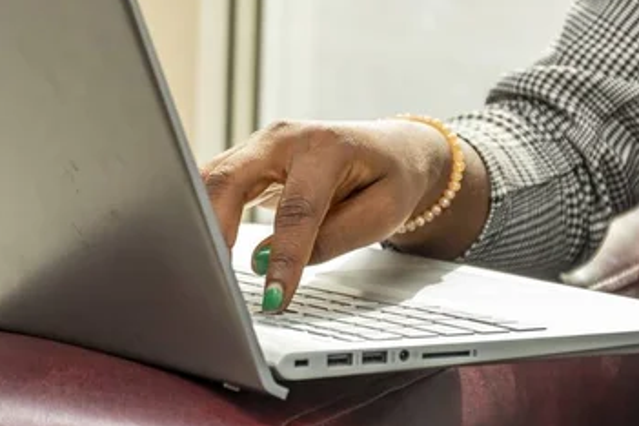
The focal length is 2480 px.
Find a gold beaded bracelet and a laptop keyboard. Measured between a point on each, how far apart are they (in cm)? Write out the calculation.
Gold beaded bracelet: at (452, 173), depth: about 149.5 cm
Laptop keyboard: at (372, 315), depth: about 124.7 cm
Offset across the image: about 8.7 cm
Depth offset = 149.5 - 124.7 = 24.8 cm
Total distance = sqrt(offset across the image^2 + depth offset^2) = sqrt(8.7^2 + 24.8^2) = 26.3 cm
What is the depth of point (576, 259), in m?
1.62
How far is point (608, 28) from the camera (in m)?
1.64
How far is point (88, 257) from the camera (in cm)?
115.5
